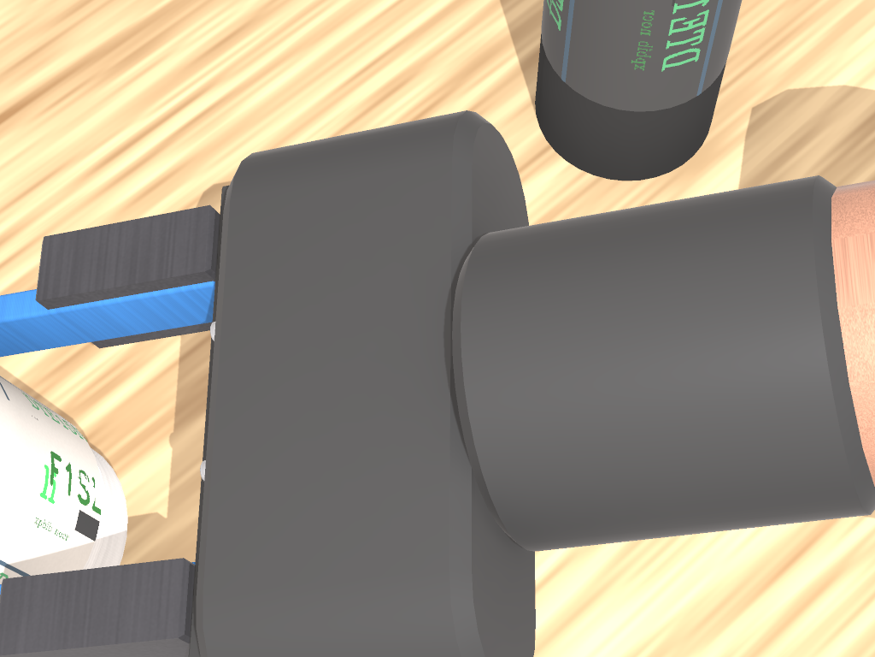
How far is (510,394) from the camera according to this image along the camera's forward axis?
353mm

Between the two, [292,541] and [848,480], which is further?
[292,541]

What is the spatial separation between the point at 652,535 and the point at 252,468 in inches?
3.40

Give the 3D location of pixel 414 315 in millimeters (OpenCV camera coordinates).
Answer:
(-5, -3, 378)

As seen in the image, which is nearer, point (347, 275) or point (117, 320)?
point (347, 275)

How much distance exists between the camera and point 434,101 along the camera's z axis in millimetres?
595

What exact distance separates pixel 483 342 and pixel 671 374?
0.04m

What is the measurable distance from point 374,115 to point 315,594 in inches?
10.40

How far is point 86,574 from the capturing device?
393mm

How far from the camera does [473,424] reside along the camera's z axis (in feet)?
1.17

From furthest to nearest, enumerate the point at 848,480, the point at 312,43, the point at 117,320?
the point at 312,43, the point at 117,320, the point at 848,480

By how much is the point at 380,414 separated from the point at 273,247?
53 millimetres

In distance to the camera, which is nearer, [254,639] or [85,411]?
[254,639]

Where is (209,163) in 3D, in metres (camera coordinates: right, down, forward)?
(-0.076, -0.055, 0.583)

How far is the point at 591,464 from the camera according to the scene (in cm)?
35.2

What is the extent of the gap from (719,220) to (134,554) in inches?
9.39

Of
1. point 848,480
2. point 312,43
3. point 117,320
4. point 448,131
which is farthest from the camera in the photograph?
point 312,43

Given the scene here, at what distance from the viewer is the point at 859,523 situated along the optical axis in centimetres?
52.4

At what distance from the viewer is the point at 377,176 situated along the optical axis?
397 millimetres

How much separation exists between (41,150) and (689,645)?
0.27 m

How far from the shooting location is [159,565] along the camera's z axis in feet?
1.27

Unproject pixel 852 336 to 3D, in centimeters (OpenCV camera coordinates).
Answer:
(7.9, 0.2, 33.4)

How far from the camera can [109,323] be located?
44.0 cm
